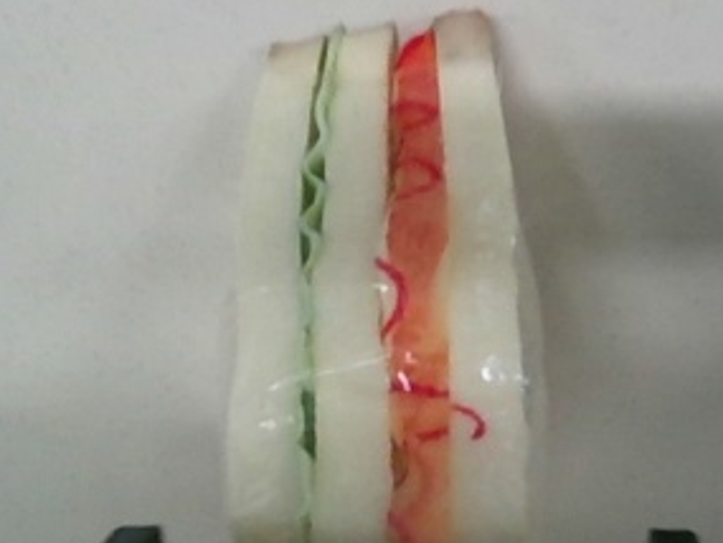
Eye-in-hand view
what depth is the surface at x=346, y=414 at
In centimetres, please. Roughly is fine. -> 15 cm from the camera.
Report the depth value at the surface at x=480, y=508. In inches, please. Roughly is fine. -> The camera is 6 in from the surface at x=480, y=508.
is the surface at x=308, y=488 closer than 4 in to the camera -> no
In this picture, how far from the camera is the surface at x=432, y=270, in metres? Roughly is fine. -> About 0.16 m.
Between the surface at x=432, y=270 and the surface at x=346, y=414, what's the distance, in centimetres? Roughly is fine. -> Estimated: 3 cm.
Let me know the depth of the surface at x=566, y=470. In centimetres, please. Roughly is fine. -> The camera is 23 cm from the surface at x=566, y=470.
